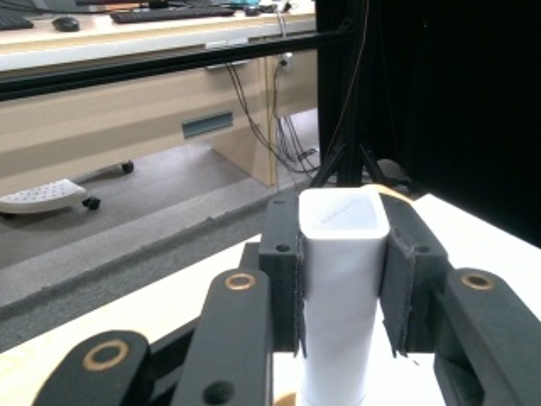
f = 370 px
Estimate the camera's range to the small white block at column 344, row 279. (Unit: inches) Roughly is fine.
About 4 in

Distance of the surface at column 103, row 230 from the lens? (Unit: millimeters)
About 1529 mm

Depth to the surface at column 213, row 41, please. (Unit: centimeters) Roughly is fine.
About 124 cm

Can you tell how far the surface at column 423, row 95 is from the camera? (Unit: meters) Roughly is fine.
About 1.31 m

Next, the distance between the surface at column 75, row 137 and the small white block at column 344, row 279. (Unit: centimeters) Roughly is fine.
About 130 cm

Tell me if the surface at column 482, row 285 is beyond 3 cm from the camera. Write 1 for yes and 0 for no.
1

